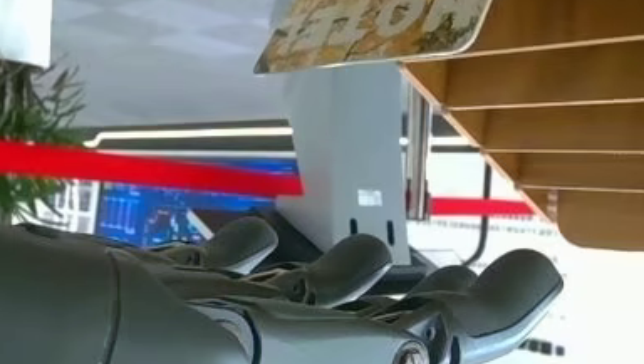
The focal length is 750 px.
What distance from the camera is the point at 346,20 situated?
0.136 m

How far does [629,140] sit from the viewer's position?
0.211 meters

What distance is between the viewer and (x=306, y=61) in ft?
0.449

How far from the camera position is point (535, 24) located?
181 millimetres

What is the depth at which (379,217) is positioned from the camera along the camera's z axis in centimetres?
147.7
